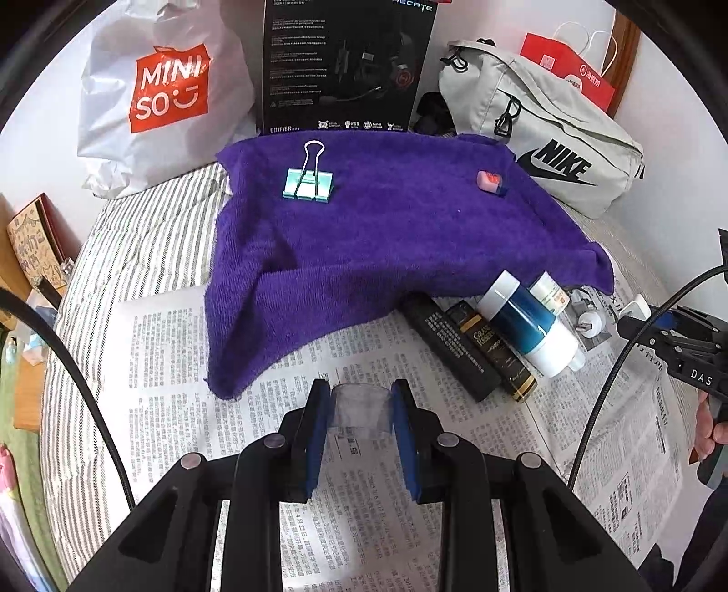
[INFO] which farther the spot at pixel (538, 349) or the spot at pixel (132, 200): The spot at pixel (132, 200).
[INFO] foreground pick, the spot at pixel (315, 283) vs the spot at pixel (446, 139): The spot at pixel (315, 283).
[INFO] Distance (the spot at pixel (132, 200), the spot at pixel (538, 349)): 42 centimetres.
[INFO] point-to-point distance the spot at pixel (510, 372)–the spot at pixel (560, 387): 6 centimetres.
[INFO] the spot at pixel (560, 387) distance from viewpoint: 16 centimetres.
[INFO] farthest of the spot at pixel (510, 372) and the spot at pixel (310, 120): The spot at pixel (310, 120).
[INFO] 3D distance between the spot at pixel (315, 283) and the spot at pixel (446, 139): 28 centimetres.
